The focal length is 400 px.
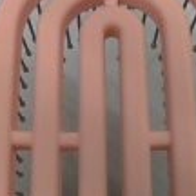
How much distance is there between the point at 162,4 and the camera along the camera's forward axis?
0.08 meters

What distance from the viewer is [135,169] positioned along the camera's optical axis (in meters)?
0.07

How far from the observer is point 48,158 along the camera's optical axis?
0.07 meters

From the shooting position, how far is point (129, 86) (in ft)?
0.24

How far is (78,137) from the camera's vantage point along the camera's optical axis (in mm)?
69

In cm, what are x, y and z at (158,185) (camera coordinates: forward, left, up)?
(13.7, -2.1, -3.0)

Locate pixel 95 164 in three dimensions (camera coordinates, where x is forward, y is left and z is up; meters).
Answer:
(0.067, 0.001, -0.011)

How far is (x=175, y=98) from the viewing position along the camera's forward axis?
0.07 metres

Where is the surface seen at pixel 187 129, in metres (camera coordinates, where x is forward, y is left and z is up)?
(0.070, -0.015, -0.006)

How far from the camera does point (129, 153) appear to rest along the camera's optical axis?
0.07m

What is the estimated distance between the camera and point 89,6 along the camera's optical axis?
8.4cm

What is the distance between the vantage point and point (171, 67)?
0.245 ft
